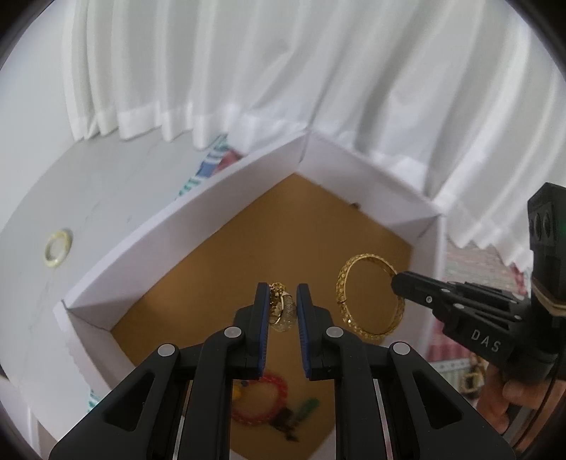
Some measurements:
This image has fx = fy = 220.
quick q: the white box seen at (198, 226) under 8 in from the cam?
No

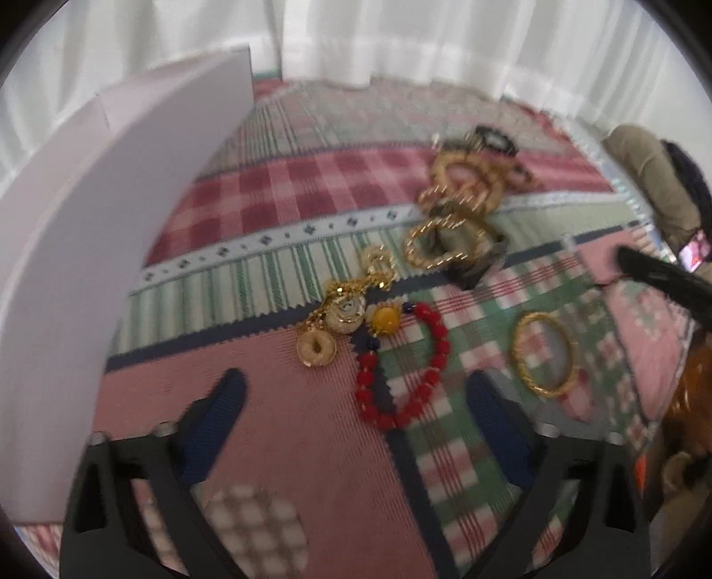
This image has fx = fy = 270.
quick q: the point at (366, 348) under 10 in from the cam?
Yes

